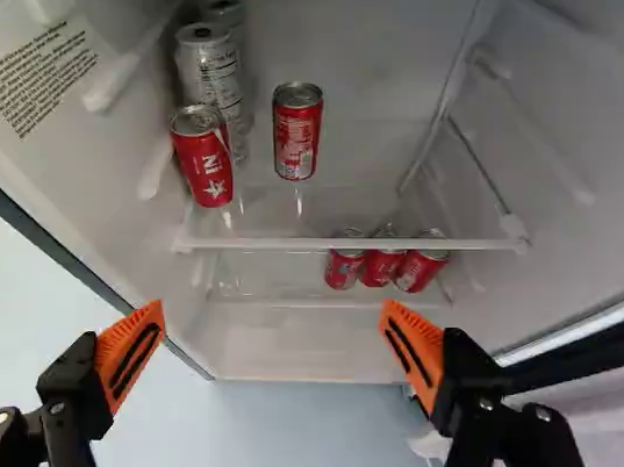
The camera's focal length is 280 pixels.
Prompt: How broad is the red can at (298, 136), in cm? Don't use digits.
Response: five centimetres

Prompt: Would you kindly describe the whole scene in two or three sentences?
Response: The photo looks into a white refrigerator with a few drink cans inside. Red cans and silvery cans are on the upper shelf, and three more red cans sit on the shelf below. Two orange and black gripper fingers reach in from the bottom of the view.

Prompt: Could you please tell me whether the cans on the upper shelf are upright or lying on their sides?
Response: The cans on the upper shelf are standing upright.

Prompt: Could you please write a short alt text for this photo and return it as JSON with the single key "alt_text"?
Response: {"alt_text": "Two orange and black gripper fingers in front of a white refrigerator holding drink cans on its shelves"}

